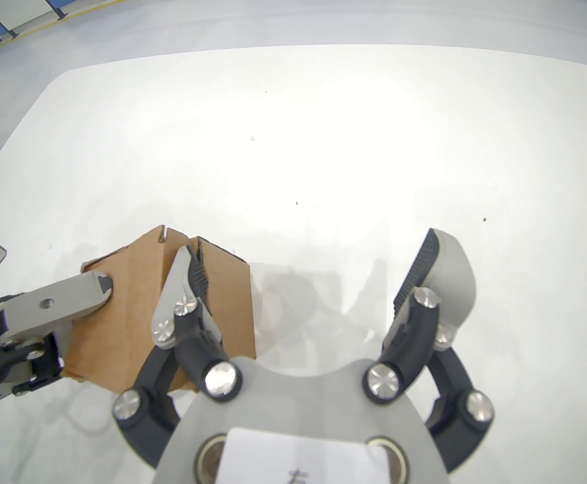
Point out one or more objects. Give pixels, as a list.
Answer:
- carton [133,312]

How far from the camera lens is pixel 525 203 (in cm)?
19.7

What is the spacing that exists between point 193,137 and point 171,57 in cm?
21.7

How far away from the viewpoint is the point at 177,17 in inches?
72.51

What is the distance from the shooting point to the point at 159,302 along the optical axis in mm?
86

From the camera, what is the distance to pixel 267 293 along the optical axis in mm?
195

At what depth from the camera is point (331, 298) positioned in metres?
0.19

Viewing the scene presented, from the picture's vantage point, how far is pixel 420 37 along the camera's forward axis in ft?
4.31

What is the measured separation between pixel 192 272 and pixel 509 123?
13.25 inches

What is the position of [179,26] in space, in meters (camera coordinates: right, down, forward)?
(-1.092, -1.851, 1.766)

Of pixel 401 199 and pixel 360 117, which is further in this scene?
pixel 360 117

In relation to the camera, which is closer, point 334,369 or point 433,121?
point 334,369

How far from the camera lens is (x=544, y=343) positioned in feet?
0.52

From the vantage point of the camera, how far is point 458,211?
20.2 cm

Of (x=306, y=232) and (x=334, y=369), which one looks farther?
(x=306, y=232)

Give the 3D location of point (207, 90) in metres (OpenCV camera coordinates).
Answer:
(-0.137, -0.211, 0.307)

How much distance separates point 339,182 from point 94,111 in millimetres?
429

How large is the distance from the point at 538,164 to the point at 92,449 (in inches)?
19.56
